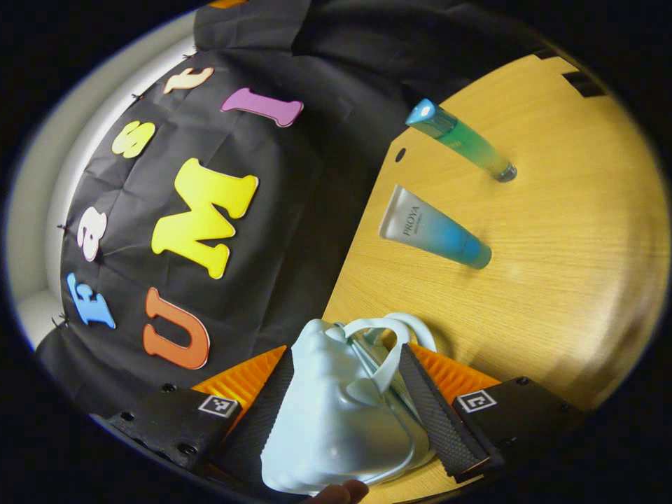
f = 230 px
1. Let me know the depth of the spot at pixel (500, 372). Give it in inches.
Estimated at 5.1 in.
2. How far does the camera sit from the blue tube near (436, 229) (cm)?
Approximately 17.5 cm.
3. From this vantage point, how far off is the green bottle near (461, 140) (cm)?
Close to 17.5 cm.
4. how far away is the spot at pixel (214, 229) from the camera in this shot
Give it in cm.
59.3 cm or so.
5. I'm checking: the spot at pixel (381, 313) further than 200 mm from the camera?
Yes
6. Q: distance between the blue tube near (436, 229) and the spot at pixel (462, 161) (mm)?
Approximately 246 mm.
